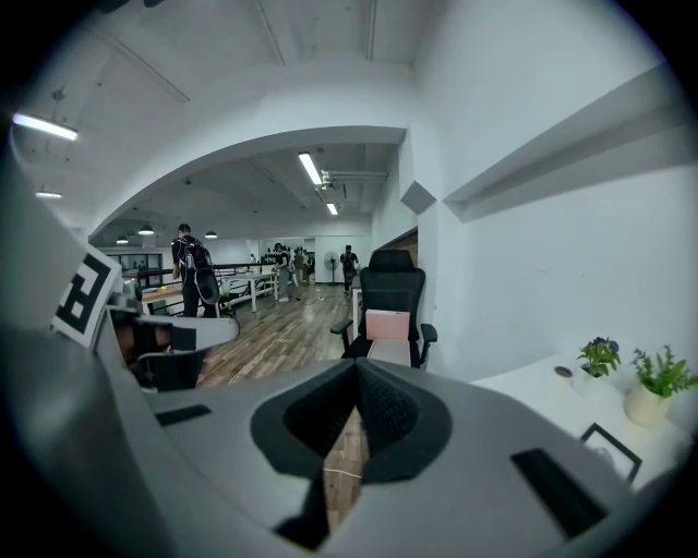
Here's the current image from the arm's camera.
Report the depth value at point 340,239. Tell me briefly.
Roughly 16.0 ft.
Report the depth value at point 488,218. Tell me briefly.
Roughly 2.4 ft.
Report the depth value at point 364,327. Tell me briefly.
Roughly 4.1 ft.
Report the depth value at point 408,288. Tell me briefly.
Roughly 3.9 ft.
